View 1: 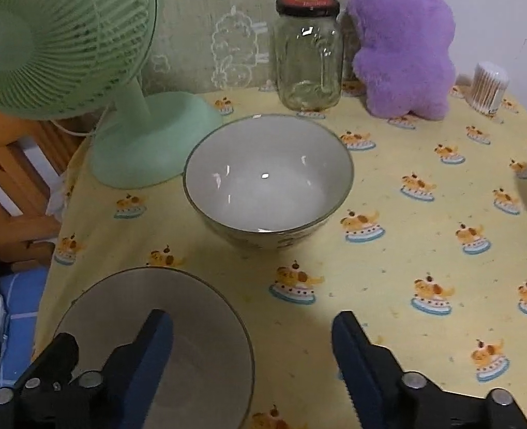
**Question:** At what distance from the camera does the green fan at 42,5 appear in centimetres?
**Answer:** I'd say 13.1 centimetres.

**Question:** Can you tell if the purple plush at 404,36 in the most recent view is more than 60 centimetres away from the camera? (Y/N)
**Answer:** N

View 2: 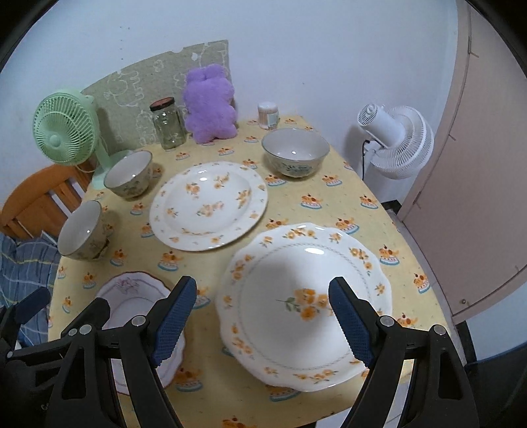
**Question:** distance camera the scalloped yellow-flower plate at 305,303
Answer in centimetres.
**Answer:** Close to 24.0 centimetres.

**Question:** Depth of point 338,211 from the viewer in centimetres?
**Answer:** The depth is 33.8 centimetres.

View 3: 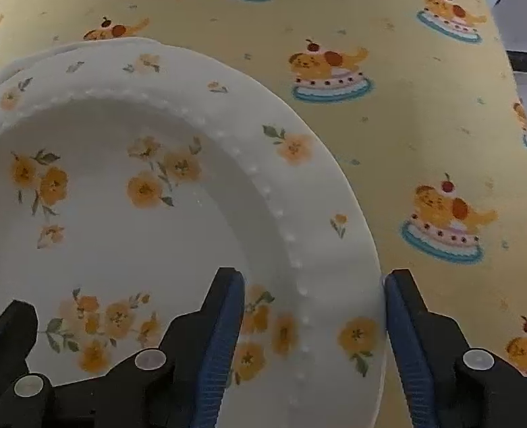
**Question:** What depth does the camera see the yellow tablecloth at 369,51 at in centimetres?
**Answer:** Close to 18.8 centimetres.

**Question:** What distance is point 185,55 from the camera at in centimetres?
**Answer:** Somewhere near 13.9 centimetres.

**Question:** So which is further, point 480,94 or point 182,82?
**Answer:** Point 480,94 is further.

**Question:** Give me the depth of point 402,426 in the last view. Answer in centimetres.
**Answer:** Roughly 14.6 centimetres.

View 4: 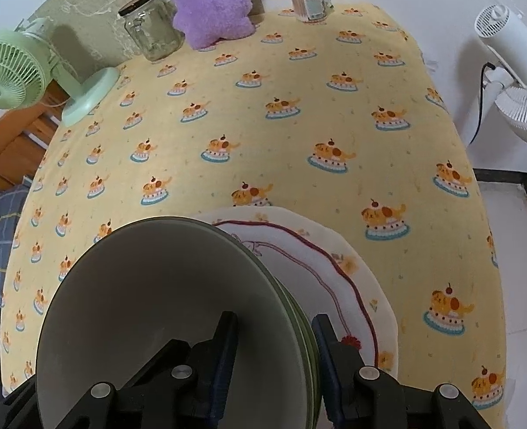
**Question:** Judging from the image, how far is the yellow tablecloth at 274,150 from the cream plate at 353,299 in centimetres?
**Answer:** Looks like 16.8 centimetres.

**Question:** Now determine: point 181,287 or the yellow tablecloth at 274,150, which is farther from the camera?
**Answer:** It would be the yellow tablecloth at 274,150.

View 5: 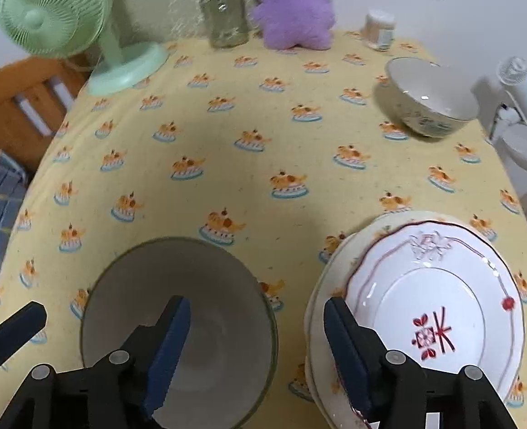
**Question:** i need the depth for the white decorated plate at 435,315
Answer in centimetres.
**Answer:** Close to 18.8 centimetres.

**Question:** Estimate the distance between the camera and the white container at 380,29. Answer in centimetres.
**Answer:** Somewhere near 39.4 centimetres.

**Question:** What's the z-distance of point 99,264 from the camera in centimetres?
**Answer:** I'd estimate 25.7 centimetres.

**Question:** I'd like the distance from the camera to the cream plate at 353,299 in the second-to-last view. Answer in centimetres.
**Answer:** The depth is 13.5 centimetres.

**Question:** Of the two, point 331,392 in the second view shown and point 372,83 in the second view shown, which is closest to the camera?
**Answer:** The closer one is point 331,392 in the second view shown.

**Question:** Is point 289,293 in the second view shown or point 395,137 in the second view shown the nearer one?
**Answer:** Closer: point 289,293 in the second view shown

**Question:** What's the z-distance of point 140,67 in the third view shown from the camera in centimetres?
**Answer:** 13.6 centimetres from the camera.

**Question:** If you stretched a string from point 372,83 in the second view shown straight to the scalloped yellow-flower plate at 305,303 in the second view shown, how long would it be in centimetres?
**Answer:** Around 79.1 centimetres.

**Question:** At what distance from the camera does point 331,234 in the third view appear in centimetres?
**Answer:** 11.2 centimetres, roughly.

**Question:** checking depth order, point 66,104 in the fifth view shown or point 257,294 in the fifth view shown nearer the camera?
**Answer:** Point 257,294 in the fifth view shown sits closer.

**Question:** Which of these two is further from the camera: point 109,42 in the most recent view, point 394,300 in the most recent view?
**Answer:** That would be point 109,42 in the most recent view.

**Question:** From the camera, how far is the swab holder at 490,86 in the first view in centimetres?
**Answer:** Estimated at 35.0 centimetres.

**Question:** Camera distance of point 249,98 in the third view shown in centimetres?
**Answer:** Its depth is about 13.0 centimetres.

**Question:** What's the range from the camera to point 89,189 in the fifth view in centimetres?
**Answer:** Approximately 30.8 centimetres.

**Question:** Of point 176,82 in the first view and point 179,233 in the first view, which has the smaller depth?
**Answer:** Point 179,233 in the first view, it seems.

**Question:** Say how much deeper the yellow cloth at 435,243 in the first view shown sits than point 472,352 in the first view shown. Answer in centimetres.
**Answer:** The yellow cloth at 435,243 in the first view shown is farther by 6.4 centimetres.

